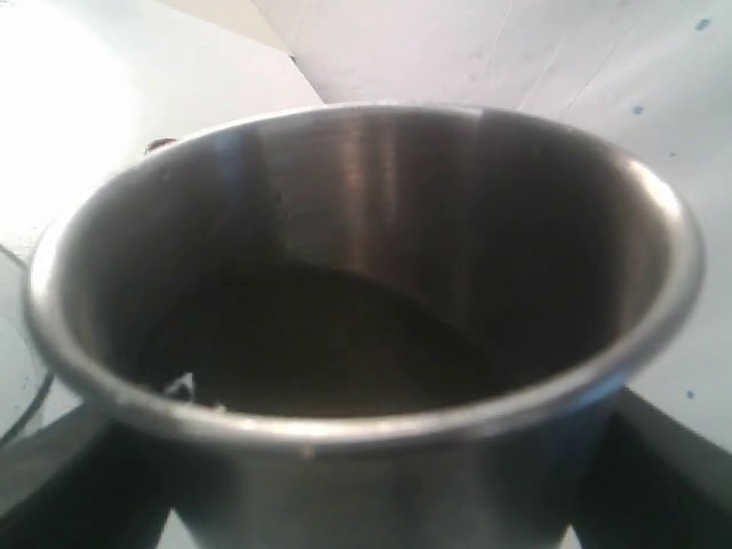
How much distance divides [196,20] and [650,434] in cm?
113.6

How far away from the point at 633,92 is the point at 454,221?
1.720 ft

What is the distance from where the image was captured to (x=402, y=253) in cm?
14.4

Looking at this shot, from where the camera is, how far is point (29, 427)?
283 mm

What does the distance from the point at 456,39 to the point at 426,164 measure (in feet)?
2.335

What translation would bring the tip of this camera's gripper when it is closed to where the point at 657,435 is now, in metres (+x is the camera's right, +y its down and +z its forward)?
(0.038, -0.009, -0.044)

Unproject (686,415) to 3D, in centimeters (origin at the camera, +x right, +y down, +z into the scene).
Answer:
(26.2, 13.5, 46.3)

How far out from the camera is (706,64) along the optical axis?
52.1cm

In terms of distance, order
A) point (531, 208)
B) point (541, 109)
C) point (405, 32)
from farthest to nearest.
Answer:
point (405, 32)
point (541, 109)
point (531, 208)

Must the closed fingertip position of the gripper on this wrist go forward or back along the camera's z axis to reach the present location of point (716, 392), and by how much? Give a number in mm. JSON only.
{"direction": "forward", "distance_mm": 332}

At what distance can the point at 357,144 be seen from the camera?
13.4 cm

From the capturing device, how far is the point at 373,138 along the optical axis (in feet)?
0.438

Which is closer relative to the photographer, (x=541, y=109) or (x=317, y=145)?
(x=317, y=145)

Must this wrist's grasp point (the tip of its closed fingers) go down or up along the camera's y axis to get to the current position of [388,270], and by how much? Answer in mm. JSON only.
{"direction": "up", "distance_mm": 28}

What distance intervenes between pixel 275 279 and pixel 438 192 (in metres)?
0.045

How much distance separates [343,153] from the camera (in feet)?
0.442

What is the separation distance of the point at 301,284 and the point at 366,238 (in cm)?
2.0

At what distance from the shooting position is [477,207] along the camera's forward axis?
0.130 m

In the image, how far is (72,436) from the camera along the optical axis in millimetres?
75

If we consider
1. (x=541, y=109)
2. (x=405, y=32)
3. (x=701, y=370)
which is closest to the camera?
(x=701, y=370)

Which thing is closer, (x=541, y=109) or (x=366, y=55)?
(x=541, y=109)

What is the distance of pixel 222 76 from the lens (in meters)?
0.883

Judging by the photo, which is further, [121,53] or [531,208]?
[121,53]

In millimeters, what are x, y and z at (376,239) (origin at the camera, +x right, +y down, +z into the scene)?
(3, -3, 143)

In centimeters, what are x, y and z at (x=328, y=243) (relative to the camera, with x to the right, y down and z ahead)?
(-0.9, -0.2, 14.3)

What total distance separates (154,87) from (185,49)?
0.189 metres

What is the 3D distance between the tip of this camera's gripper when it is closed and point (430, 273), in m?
0.039
